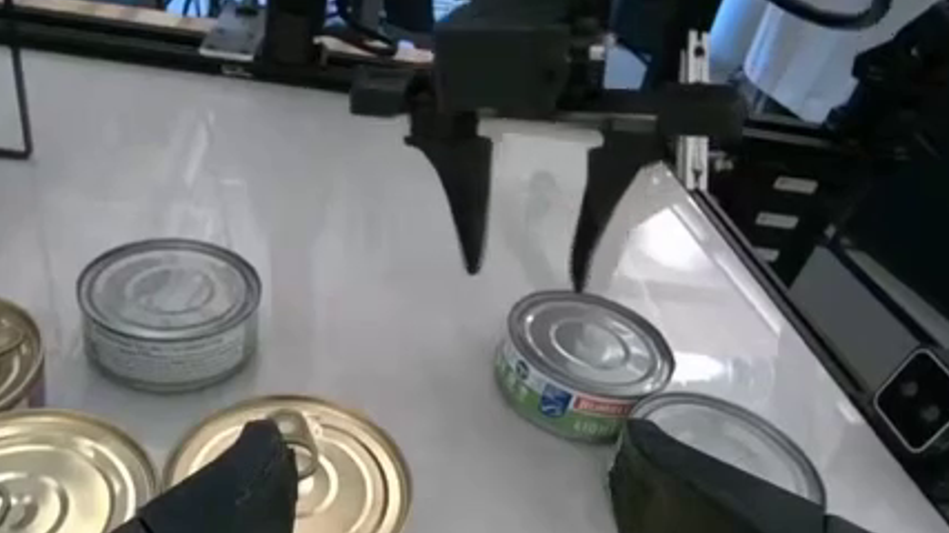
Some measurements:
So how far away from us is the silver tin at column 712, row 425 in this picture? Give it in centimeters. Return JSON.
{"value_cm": 32.8}
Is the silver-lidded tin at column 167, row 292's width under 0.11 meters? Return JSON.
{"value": true}
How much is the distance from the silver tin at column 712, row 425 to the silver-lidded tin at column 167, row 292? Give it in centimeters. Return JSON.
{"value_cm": 26.2}
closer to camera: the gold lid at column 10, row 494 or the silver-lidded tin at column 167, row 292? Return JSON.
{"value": "gold lid"}
